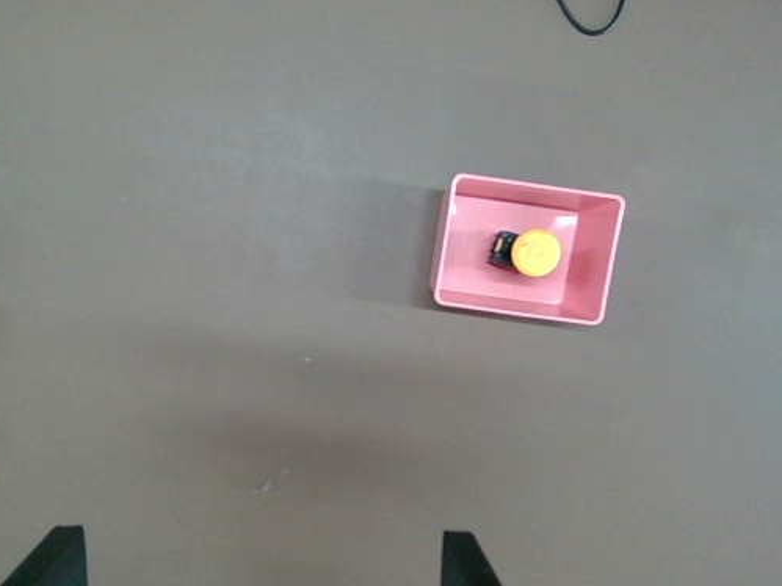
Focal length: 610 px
Does the right side of the frame lie nearer to the yellow cap at (536, 248) than the left side does?
=> Yes.
Does the yellow cap at (536, 248) appear somewhere other than right of the photo's centre?
=> No.
